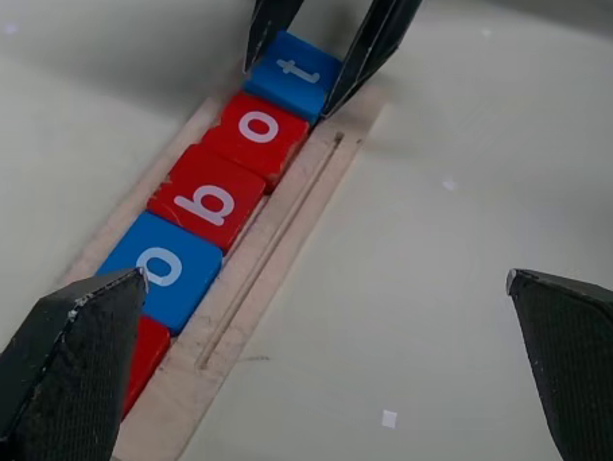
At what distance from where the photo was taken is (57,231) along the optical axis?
172 mm

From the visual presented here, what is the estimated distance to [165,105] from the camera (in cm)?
20.6

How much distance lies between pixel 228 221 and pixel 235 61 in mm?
80

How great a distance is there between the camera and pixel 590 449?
78mm

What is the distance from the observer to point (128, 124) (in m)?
0.199

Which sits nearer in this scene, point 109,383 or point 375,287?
point 109,383

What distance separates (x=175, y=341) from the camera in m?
0.162

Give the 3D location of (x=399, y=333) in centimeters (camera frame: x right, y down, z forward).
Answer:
(3.1, 3.5, 17.9)

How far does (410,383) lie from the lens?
0.560 feet

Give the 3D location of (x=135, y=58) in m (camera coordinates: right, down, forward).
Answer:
(-0.069, -0.070, 0.214)

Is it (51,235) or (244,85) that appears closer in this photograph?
(51,235)

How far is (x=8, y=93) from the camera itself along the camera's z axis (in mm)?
194

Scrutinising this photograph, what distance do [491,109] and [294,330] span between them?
13.4cm

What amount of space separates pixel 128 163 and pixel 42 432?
0.469ft

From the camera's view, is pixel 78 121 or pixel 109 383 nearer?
pixel 109 383

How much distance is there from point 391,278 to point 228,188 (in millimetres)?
65

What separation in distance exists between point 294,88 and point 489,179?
0.086m

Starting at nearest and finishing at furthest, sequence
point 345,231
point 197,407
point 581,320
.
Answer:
1. point 581,320
2. point 197,407
3. point 345,231

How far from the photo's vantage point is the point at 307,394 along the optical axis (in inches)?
6.43

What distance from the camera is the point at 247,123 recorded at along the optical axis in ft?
0.660

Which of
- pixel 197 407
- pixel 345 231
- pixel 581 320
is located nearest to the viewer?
pixel 581 320

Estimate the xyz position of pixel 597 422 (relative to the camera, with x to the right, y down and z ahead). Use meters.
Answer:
(0.041, 0.027, 0.076)

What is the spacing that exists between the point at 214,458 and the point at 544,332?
0.329 ft
